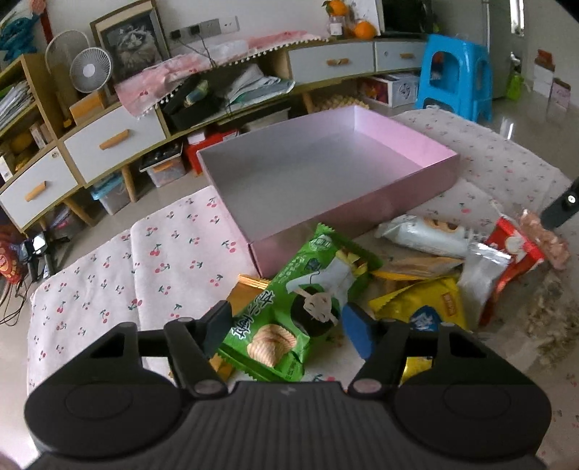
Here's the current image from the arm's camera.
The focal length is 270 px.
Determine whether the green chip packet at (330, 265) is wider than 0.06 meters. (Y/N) N
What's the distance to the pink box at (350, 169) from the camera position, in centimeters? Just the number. 31.8
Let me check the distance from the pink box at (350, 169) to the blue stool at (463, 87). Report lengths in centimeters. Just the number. 115.0
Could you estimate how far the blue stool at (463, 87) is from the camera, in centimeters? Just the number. 89.7
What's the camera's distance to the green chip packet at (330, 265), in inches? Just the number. 6.5
